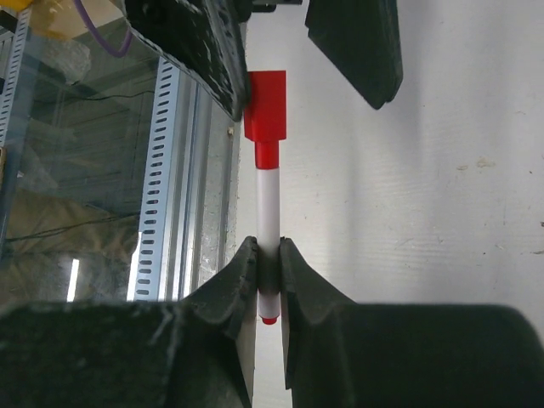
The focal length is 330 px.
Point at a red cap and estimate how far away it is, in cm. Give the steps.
Position in the image: (265, 115)
Edges: (265, 71), (265, 168)
Apparent span = 168 - 71 = 97 px
Real span ≈ 3.2 cm
Depth = focal length * real span / apparent span = 330 * 3.2 / 97 = 10.9 cm
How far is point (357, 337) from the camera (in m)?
0.03
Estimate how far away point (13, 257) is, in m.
0.47
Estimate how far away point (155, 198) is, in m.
0.37
